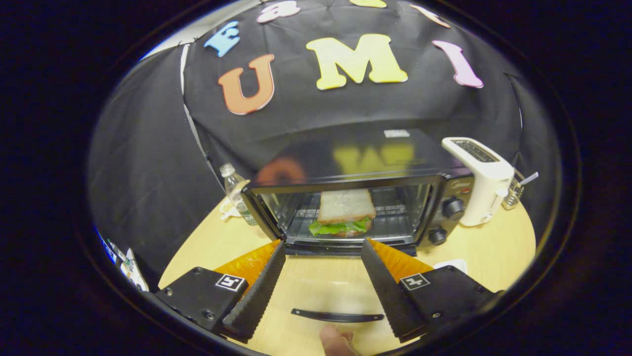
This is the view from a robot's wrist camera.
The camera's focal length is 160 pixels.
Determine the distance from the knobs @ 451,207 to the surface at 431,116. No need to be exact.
48 cm

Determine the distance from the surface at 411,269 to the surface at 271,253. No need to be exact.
11 cm

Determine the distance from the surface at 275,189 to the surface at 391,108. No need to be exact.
51 cm

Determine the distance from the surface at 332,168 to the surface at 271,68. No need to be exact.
58 cm

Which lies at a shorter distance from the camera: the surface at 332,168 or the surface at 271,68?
the surface at 332,168

